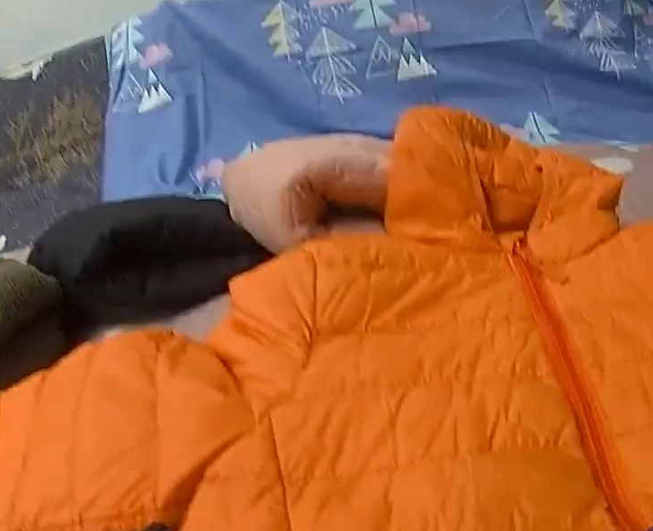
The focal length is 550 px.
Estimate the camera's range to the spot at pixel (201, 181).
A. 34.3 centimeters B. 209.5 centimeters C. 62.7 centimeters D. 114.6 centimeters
D
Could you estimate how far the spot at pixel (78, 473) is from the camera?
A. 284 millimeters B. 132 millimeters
A
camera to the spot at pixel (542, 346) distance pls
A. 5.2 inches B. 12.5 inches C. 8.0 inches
B
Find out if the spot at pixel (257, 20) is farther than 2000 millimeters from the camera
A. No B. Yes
A
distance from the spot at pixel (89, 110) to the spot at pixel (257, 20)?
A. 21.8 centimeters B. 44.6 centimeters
B
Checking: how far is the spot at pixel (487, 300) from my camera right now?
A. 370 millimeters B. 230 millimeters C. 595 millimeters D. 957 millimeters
A
